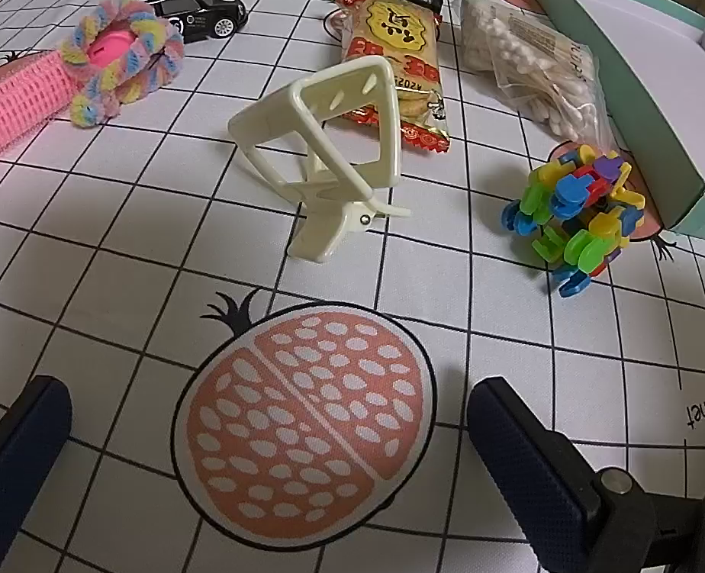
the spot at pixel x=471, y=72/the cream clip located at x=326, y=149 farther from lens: spot at pixel x=471, y=72
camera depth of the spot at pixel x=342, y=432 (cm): 11
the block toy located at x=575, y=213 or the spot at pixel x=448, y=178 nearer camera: block toy located at x=575, y=213
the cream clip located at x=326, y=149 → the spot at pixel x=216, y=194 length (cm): 6
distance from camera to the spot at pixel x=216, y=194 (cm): 15
